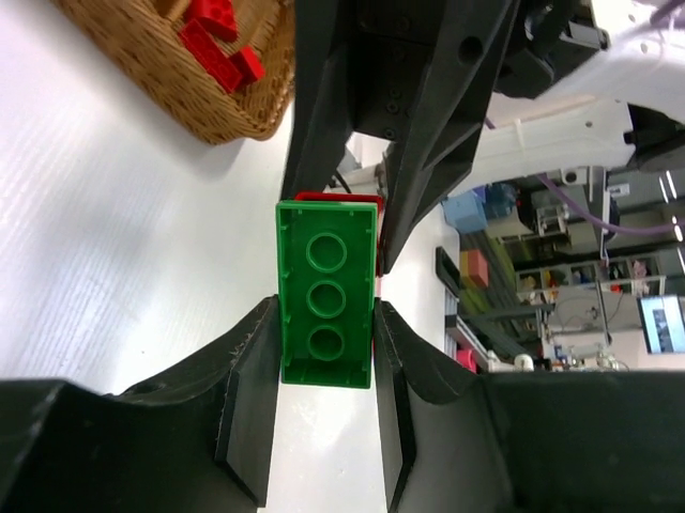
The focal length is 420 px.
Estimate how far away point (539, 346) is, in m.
2.985
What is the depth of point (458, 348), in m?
0.978
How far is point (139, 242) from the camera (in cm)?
32.7
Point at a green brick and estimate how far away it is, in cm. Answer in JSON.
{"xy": [326, 237], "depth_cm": 13.5}
